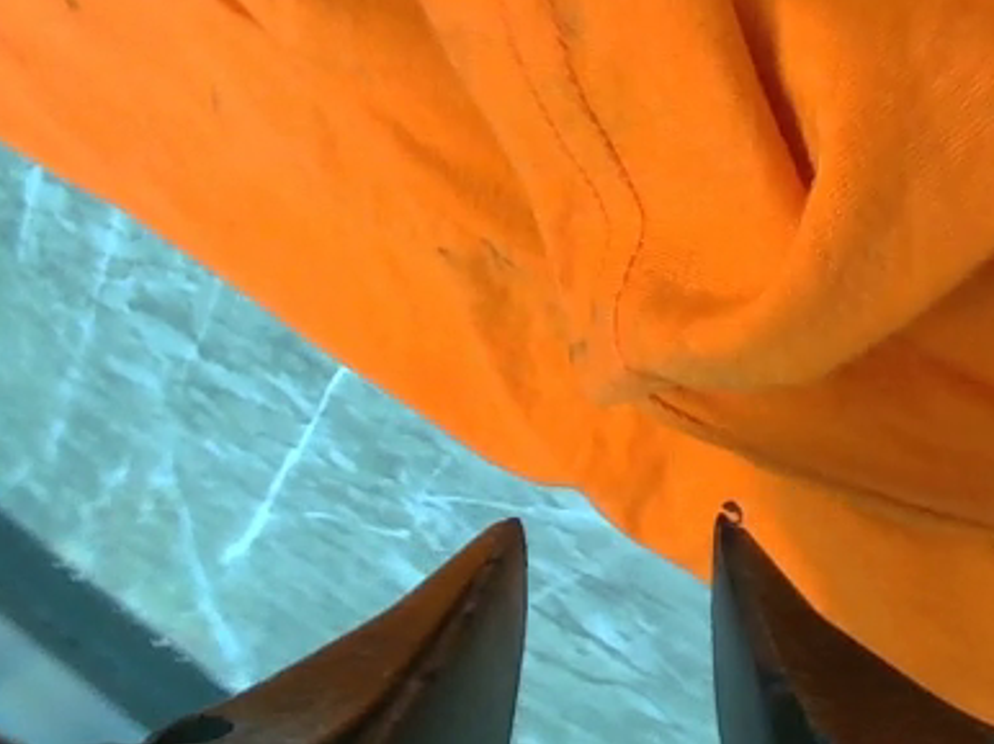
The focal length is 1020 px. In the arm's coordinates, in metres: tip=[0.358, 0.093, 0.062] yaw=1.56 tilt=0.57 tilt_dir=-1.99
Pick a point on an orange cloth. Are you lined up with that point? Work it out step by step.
Orange cloth: at (948, 191)
Spot straight below the gripper: (754, 387)
Offset right in the image ≈ 0.034 m
Offset up in the image ≈ 0.057 m
Image right, in the arm's axes = (cos(yaw), sin(yaw)) = (cos(1.56), sin(1.56)) = (0.011, 1.000)
Image up, in the arm's axes = (-sin(yaw), cos(yaw)) = (-1.000, 0.011)
Move = offset right × image right + offset up × image up = 0.034 × (0.011, 1.000) + 0.057 × (-1.000, 0.011) = (-0.057, 0.035) m
New position = tip + move = (0.358, 0.093) + (-0.057, 0.035) = (0.301, 0.128) m
Distance to move = √((-0.057)² + 0.035²) = 0.067 m
Lined up (within 0.02 m)? 0.067 ≥ 0.02, so no
